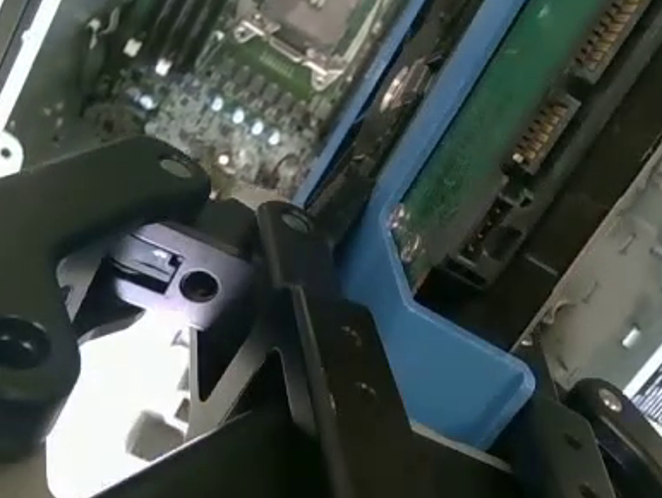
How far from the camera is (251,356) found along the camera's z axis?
10.4 cm

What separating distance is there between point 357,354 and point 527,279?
1.58 inches

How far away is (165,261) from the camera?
11.0 centimetres

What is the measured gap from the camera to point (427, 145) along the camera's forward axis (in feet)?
0.432

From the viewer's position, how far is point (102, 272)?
10.7cm

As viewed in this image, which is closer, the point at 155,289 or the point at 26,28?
the point at 155,289

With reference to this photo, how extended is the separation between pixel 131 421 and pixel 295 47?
32.9 centimetres

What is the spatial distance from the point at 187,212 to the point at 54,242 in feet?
0.094

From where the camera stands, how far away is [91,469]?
0.583 m

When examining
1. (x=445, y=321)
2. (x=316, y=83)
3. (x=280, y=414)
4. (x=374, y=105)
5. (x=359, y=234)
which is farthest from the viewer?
(x=316, y=83)

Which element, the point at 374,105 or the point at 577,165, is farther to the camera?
the point at 374,105

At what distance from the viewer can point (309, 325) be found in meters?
0.091

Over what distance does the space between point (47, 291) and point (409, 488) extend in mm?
45

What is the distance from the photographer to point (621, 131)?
109 millimetres

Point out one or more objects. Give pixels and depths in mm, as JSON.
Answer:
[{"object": "disk", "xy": [547, 119], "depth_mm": 112}]

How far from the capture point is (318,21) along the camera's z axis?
432mm

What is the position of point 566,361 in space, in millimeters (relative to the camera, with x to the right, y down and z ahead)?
(147, 70, 413)

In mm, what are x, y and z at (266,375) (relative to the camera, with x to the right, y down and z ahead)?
(-9, 19, 101)
